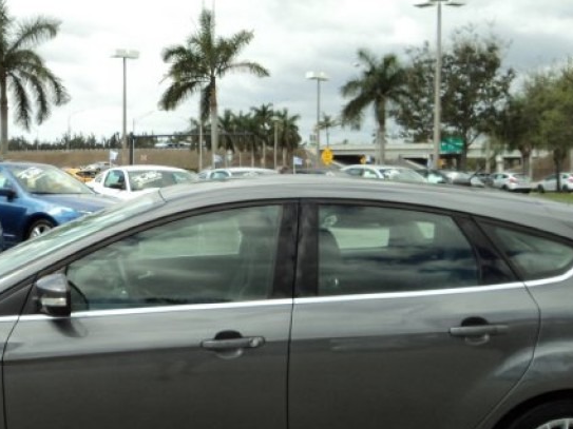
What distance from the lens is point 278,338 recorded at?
134 inches

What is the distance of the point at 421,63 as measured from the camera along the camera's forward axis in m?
43.7

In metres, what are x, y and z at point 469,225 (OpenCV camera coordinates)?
(0.77, 0.04, 3.74)

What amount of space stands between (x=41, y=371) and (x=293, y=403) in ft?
3.24

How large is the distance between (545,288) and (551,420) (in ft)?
1.70

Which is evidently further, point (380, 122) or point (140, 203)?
point (380, 122)

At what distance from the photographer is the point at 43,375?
3.30 meters

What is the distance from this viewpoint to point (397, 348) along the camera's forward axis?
347cm

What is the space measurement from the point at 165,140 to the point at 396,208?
176 feet

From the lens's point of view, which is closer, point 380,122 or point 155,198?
point 155,198

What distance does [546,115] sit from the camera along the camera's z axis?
141 ft

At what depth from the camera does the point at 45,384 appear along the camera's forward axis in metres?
3.30

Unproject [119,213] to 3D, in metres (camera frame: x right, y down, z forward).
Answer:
(-0.74, 0.00, 3.77)

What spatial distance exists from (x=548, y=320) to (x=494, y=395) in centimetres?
37

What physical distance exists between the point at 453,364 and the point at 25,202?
10350 mm

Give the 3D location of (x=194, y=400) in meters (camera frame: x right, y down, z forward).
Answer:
(-0.36, 0.72, 3.36)

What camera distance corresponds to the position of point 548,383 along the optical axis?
352 centimetres

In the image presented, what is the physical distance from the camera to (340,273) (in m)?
3.59

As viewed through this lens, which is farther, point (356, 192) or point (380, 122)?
point (380, 122)

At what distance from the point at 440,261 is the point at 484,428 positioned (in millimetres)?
675

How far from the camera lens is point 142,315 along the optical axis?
3.41 metres
